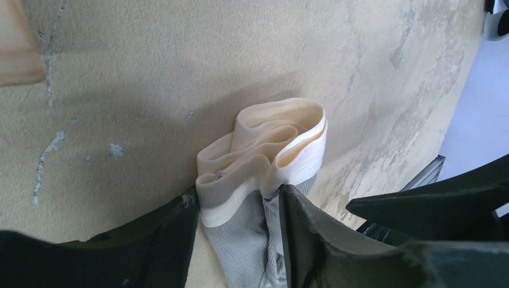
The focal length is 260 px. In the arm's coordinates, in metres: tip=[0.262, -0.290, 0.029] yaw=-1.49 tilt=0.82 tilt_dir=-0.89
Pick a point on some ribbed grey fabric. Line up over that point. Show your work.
Ribbed grey fabric: pixel (237, 238)
Spot straight below the gripper: (244, 190)
Offset right in the picture ≈ -0.004 m
Offset up in the picture ≈ -0.035 m
Picture right, in the arm's axes = (cos(yaw), sin(yaw)) = (cos(-1.49), sin(-1.49)) = (0.081, -0.997)
Picture up, in the arm's axes = (-sin(yaw), cos(yaw)) = (0.997, 0.081)
Move = offset right × picture right + offset up × picture up = -0.004 × (0.081, -0.997) + (-0.035) × (0.997, 0.081) = (-0.035, 0.001) m
Goal = tip + move = (0.262, -0.290) + (-0.035, 0.001) = (0.227, -0.289) m
Length of the move = √((-0.035)² + 0.001²) = 0.035 m
Lined up to begin with (within 0.02 m)? 0.035 ≥ 0.02, so no
